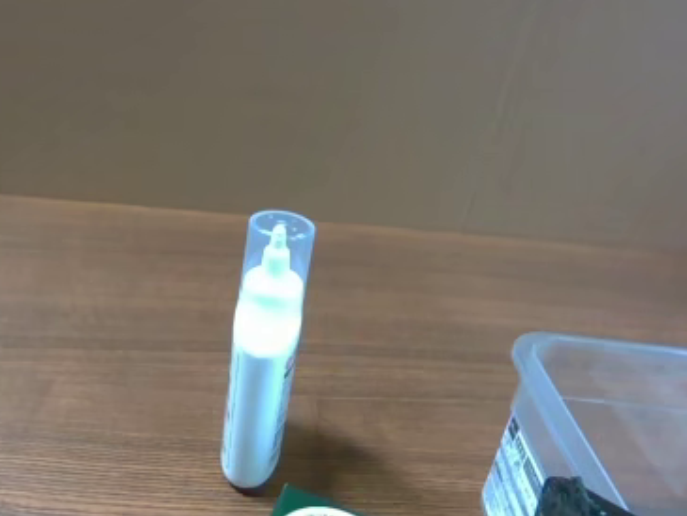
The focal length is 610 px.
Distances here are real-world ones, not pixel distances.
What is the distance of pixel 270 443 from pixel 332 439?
67mm

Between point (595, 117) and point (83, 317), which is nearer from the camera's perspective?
point (83, 317)

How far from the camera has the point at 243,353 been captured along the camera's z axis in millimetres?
268

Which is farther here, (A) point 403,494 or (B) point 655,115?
(B) point 655,115

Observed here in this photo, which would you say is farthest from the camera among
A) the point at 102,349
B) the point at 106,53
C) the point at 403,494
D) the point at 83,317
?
the point at 106,53

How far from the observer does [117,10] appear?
0.521 meters

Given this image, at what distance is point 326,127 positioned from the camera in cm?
60.3

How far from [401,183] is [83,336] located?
365 mm

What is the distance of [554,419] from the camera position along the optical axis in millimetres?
255

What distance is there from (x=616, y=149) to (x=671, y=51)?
0.096 metres

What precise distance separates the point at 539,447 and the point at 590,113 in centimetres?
45.7

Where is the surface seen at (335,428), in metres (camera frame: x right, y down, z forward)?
(-0.005, 0.102, 0.366)

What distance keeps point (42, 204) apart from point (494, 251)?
17.94 inches

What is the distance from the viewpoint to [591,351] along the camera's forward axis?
12.10 inches

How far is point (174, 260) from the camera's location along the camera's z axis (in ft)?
1.690

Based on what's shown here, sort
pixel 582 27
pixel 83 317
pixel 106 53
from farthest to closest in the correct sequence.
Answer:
pixel 582 27 > pixel 106 53 > pixel 83 317

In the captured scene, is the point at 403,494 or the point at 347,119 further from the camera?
the point at 347,119

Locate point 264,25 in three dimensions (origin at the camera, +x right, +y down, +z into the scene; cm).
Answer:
(-7.2, -20.6, 55.0)

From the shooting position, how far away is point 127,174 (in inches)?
23.19

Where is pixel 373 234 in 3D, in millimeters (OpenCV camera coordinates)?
(28, -23, 639)

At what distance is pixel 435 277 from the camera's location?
0.574 meters

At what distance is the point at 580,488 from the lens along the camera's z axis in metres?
0.091

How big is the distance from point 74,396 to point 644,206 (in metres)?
0.610
